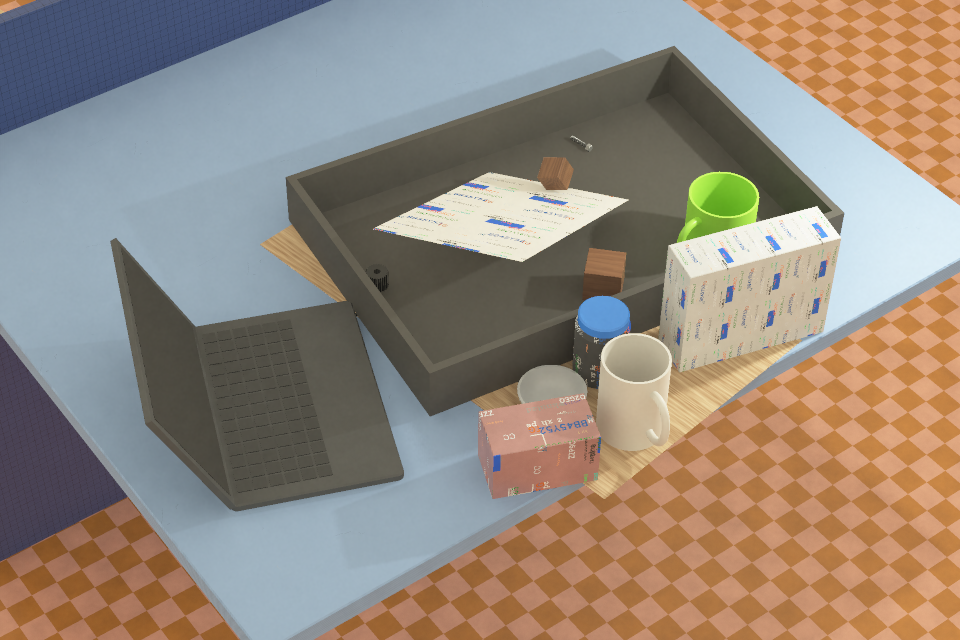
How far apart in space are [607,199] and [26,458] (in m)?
1.12

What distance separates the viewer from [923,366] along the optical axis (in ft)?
11.81

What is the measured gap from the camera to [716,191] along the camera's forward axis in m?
2.57

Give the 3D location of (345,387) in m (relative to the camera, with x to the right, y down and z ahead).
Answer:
(-0.162, 0.081, 2.380)

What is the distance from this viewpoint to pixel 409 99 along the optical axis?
9.172 feet

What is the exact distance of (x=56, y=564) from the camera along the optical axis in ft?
10.67

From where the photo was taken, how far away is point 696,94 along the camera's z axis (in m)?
2.74

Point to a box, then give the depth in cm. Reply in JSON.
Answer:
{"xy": [748, 288], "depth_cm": 236.0}

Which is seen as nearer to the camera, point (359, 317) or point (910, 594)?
point (359, 317)

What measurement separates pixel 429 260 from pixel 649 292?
307 mm

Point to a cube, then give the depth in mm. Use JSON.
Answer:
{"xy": [603, 273], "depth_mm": 2472}

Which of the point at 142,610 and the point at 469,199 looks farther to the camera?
the point at 142,610

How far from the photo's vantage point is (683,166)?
269.4 centimetres

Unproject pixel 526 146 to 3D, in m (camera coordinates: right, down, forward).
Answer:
(0.064, -0.239, 2.720)

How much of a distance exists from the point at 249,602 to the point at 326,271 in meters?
0.53

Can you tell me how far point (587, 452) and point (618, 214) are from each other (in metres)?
0.47

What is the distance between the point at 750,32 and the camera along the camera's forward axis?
14.158 feet

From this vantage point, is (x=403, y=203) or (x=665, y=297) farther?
(x=403, y=203)

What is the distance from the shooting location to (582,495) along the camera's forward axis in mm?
3372
